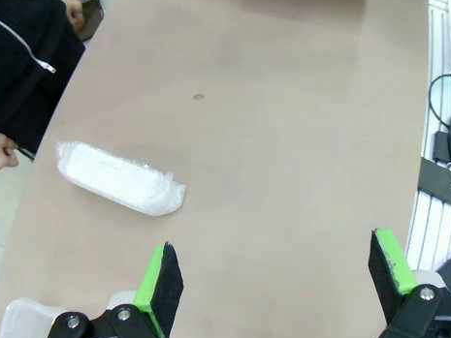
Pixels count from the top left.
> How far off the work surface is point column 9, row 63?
approx. 0.057 m
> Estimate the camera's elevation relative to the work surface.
approx. 0.486 m
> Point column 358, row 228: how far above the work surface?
approx. 0.000 m
